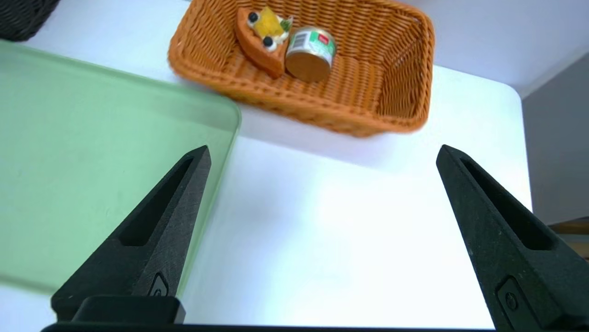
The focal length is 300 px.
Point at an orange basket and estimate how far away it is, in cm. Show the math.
Position in the image: (400, 122)
Edge pixels: (171, 68), (432, 68)
Size in pixels = 432 - 171 = 261 px
True size ≈ 29.5 cm
Distance from the camera = focal length × true size / size in pixels = 300 × 29.5 / 261 = 33.9 cm
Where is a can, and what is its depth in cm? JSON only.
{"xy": [311, 54], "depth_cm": 37.2}
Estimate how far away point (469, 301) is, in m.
0.34
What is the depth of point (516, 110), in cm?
46.8
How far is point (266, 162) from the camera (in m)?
0.38
